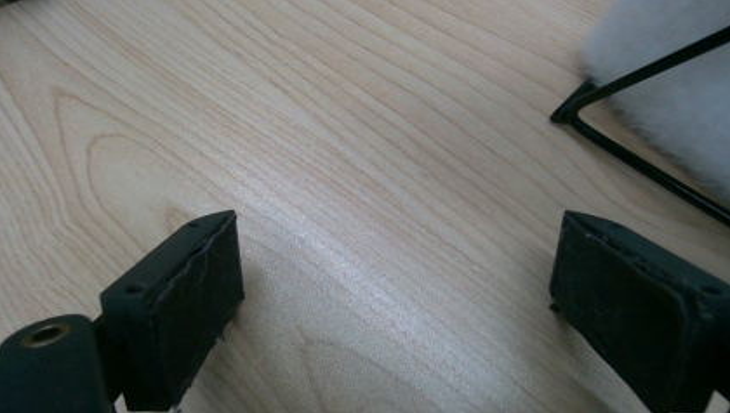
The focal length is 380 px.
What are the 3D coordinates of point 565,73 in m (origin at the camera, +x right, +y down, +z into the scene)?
(0.074, -0.049, 0.138)

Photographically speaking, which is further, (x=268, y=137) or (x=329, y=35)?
(x=329, y=35)

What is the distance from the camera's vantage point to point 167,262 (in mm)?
64

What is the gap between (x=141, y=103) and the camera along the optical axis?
13.2cm

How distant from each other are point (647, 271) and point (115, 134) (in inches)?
5.83

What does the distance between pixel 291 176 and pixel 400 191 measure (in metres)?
0.03

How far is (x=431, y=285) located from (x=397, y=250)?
1.3 centimetres

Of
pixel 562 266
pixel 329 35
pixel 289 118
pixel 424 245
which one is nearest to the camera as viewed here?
pixel 562 266

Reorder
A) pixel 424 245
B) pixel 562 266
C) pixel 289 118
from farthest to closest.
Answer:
pixel 289 118 > pixel 424 245 > pixel 562 266

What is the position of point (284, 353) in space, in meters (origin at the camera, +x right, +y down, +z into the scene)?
(-0.020, 0.036, 0.092)

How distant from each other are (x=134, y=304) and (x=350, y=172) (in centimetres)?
7.3

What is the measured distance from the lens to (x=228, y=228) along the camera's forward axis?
0.08m

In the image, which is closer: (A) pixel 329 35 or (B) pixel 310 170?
(B) pixel 310 170

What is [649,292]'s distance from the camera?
0.06 metres

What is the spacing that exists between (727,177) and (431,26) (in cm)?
10.8

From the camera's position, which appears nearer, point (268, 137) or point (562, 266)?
point (562, 266)

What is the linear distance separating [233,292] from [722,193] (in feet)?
0.45

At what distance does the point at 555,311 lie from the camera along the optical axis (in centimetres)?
9.7

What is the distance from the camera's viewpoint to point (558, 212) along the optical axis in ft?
0.36

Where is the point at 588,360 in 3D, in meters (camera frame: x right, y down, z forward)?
(0.054, 0.037, 0.091)

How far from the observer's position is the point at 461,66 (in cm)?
14.0

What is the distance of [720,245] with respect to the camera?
0.10 metres

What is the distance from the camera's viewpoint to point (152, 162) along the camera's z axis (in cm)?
11.9
